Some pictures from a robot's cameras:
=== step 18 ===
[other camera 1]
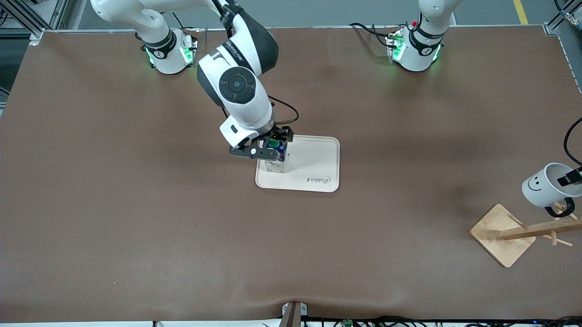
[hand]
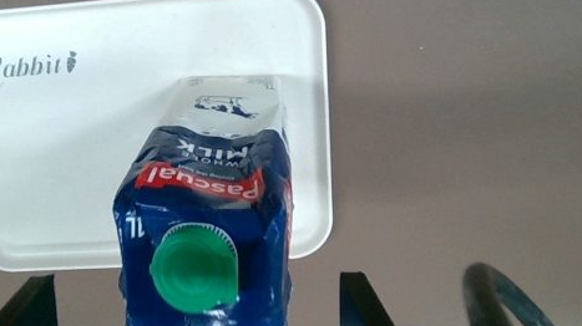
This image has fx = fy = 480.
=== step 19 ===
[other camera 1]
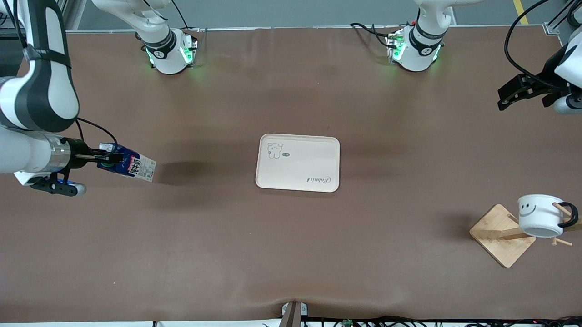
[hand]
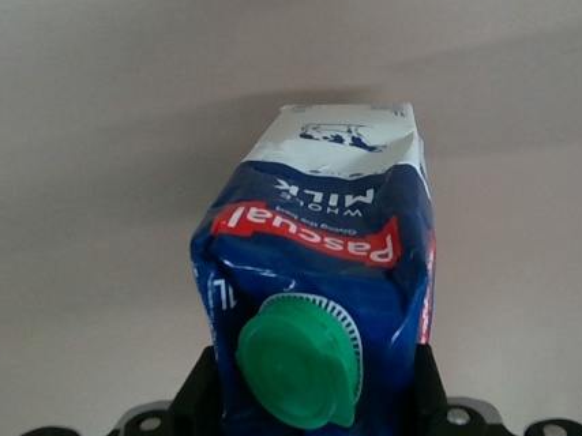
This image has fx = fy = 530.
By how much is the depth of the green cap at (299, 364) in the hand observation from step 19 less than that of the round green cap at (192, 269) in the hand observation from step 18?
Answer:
51 millimetres
